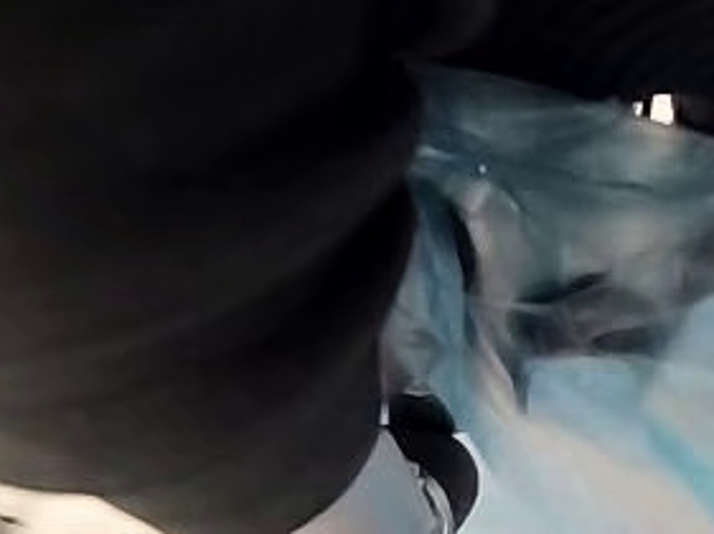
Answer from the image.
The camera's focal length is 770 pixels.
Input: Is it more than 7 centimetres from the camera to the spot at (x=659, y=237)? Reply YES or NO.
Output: YES
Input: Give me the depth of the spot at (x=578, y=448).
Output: 12.5 centimetres
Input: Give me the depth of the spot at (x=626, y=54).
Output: 7.1 centimetres
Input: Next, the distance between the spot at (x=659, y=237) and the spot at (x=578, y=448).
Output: 4.3 centimetres
